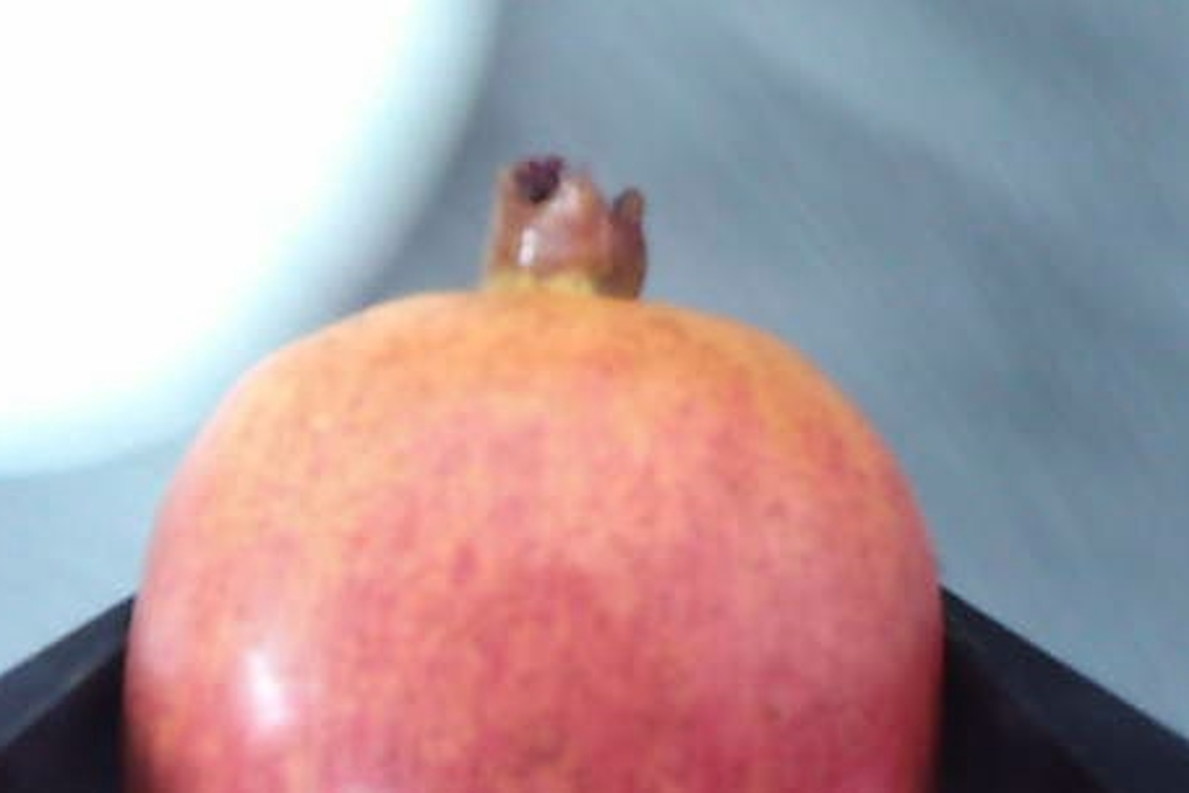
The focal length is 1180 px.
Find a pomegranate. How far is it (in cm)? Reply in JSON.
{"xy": [535, 663], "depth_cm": 8.1}
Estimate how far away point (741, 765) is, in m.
0.082
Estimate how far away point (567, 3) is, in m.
0.194
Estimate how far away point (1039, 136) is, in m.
0.184
